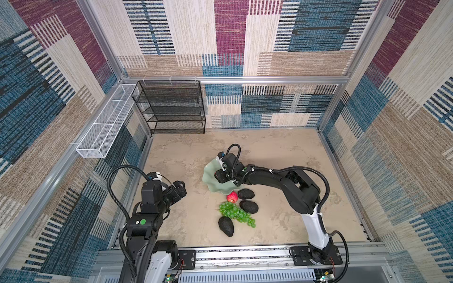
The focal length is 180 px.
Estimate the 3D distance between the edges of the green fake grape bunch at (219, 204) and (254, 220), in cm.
18.0
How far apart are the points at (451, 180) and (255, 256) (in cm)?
70.2
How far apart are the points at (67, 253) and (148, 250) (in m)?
0.395
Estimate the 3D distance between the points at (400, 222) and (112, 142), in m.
1.186
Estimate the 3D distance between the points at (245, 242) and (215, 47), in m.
0.908
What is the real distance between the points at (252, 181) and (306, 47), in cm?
68.9
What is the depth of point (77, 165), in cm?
67.7
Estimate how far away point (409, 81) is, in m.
0.649
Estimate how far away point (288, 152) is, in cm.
111.8
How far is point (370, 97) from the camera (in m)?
0.830
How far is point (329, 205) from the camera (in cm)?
90.3
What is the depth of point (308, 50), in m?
0.869
